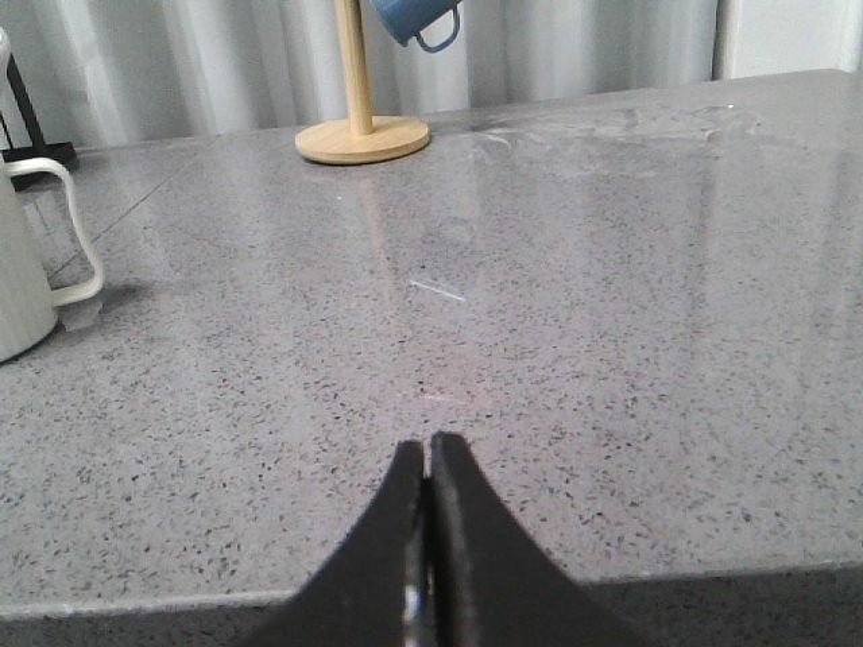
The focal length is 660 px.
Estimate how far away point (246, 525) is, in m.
0.213
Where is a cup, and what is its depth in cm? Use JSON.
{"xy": [28, 302], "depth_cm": 32.9}
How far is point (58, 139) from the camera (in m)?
0.759
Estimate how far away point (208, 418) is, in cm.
26.7
